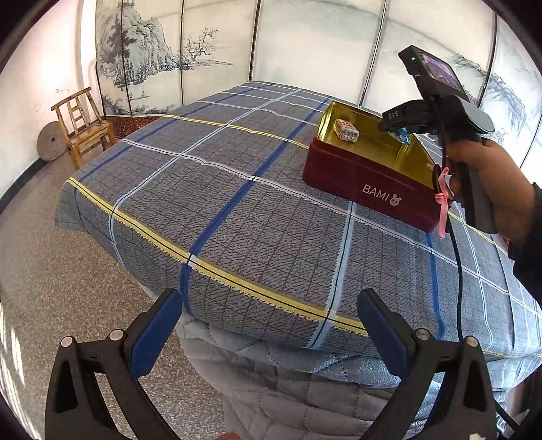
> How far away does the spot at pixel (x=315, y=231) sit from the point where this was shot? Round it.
0.17 meters
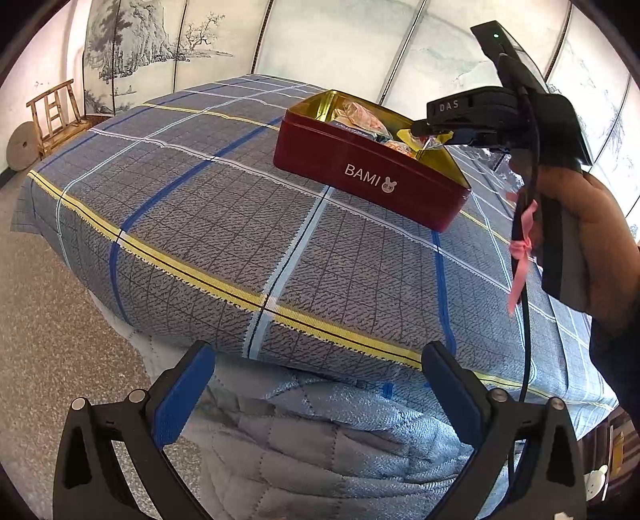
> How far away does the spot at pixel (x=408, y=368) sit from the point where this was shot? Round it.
0.12 meters
